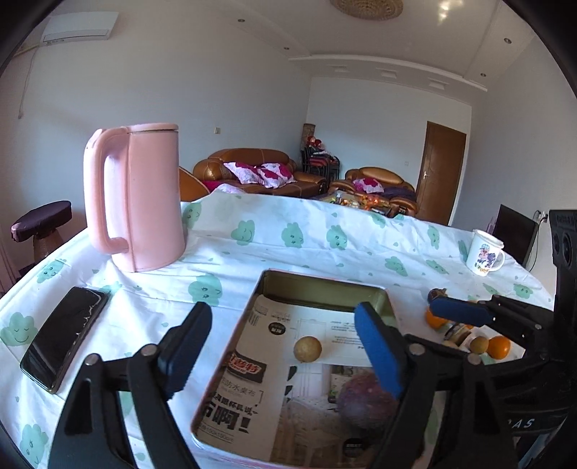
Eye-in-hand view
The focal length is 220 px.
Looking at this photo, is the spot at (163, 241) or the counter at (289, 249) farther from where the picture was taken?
the counter at (289, 249)
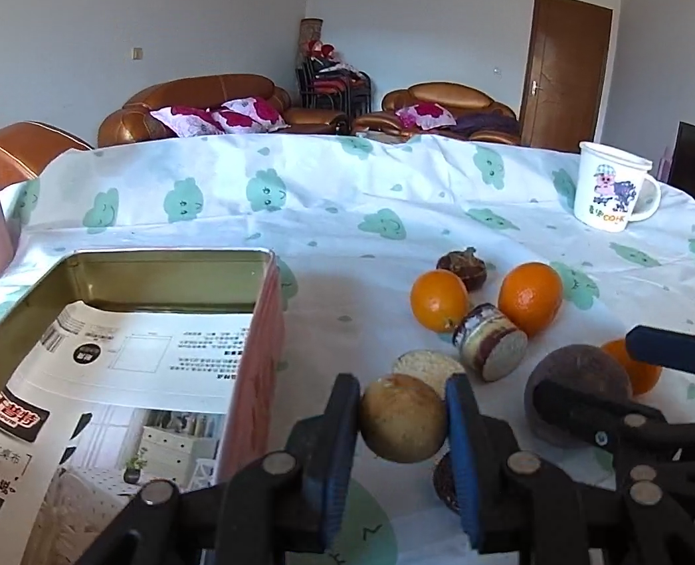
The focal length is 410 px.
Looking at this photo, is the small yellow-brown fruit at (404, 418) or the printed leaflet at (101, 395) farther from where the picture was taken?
the printed leaflet
